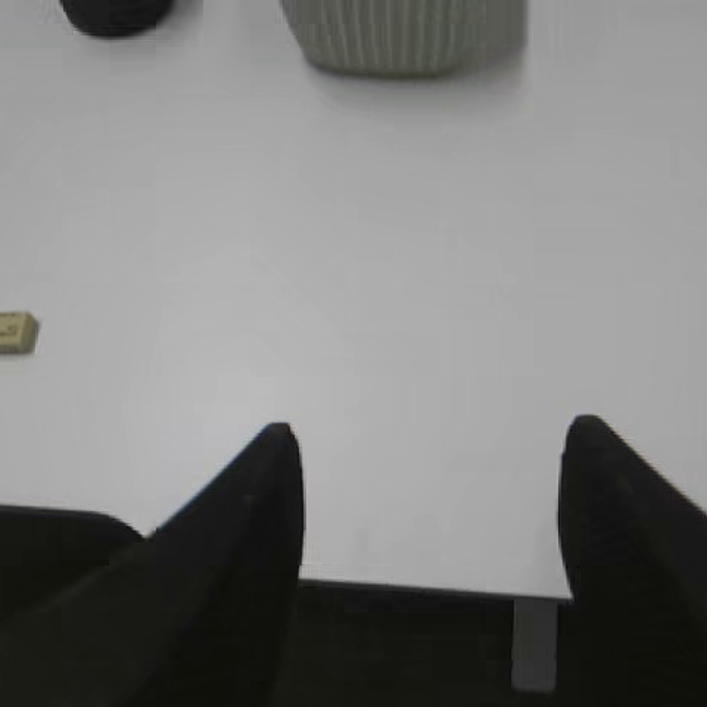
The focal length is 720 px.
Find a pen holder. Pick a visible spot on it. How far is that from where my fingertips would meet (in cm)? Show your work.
Where the fingertips would meet: pixel (435, 478), depth: about 12.1 cm
Pen holder: pixel (371, 37), depth: about 46.5 cm
Forward = object depth - fingertip depth = 46.5 - 12.1 = 34.4 cm
Right of the fingertips: about -4.4 cm
Down from the fingertips: about -21.1 cm
Straight-line distance = sqrt(forward^2 + right^2 + down^2) = sqrt(34.4^2 + (-4.4)^2 + (-21.1)^2) = 40.6 cm
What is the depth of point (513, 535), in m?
0.363
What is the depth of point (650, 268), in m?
0.439
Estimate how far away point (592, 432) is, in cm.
11.3
